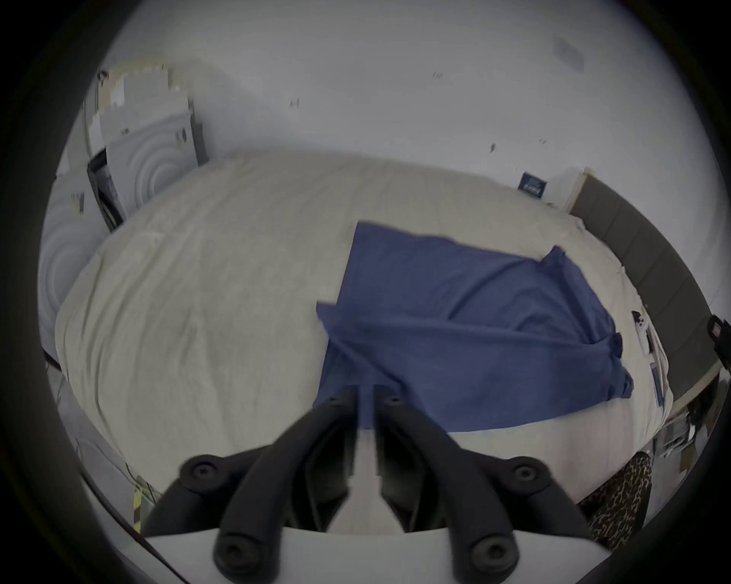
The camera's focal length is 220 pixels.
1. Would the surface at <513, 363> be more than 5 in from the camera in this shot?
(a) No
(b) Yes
b
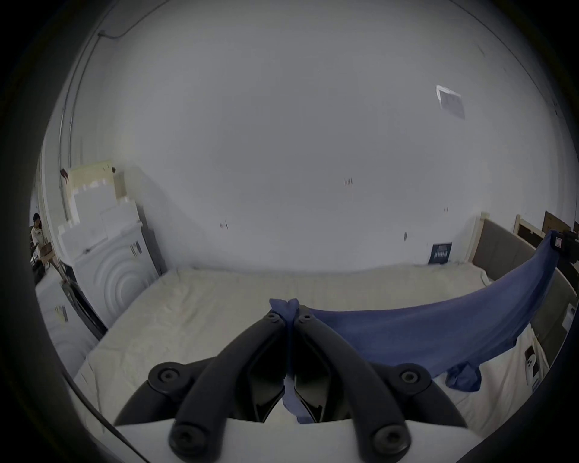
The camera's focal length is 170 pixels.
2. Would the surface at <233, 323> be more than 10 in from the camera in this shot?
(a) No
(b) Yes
b
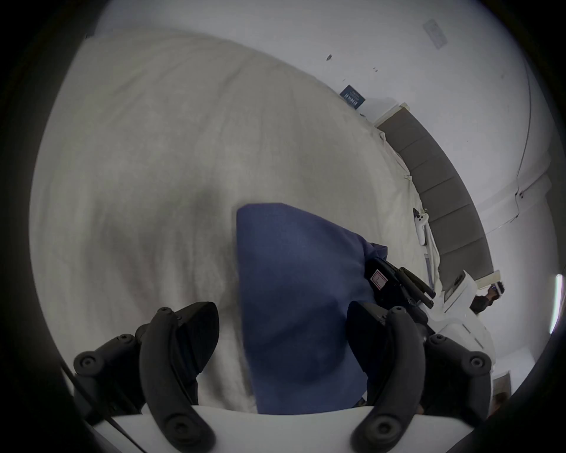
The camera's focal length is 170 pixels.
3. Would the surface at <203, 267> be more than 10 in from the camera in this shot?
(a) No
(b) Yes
a
